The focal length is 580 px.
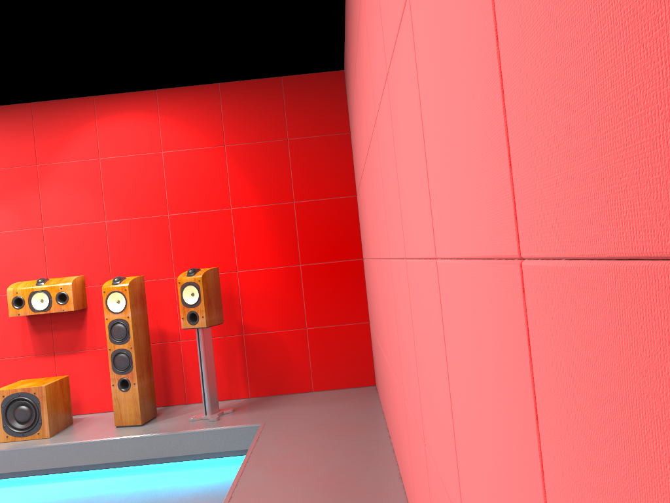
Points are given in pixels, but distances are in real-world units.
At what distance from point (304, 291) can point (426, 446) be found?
307cm

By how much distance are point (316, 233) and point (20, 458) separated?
8.34 ft

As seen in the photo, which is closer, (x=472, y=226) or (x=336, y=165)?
(x=472, y=226)

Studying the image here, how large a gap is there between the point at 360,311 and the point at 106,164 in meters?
2.32

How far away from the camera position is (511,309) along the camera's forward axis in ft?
2.02

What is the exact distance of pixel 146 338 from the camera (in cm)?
420

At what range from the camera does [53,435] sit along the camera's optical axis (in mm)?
4017

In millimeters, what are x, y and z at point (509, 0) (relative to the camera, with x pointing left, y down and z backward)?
(-157, -226, -523)

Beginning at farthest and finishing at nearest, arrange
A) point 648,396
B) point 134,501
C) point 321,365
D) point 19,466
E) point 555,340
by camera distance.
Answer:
point 321,365, point 19,466, point 134,501, point 555,340, point 648,396

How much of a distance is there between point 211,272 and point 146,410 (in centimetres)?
108

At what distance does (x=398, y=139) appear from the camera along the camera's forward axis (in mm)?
1455

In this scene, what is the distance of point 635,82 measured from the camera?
325 mm

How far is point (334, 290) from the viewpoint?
456 cm

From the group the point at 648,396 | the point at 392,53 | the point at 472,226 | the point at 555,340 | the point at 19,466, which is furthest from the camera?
the point at 19,466

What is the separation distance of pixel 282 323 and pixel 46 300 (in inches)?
70.0

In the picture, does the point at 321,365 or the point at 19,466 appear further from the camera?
the point at 321,365

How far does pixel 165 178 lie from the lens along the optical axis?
4.59 meters

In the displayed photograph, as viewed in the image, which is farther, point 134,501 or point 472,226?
point 134,501

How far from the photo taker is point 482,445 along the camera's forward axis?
828mm

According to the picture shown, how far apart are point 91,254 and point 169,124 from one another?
120cm

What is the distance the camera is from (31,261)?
4.59m

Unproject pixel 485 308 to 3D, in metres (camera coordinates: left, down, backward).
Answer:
(-0.19, 0.07, -0.73)

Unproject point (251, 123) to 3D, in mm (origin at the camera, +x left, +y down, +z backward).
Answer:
(660, -1012, -4590)
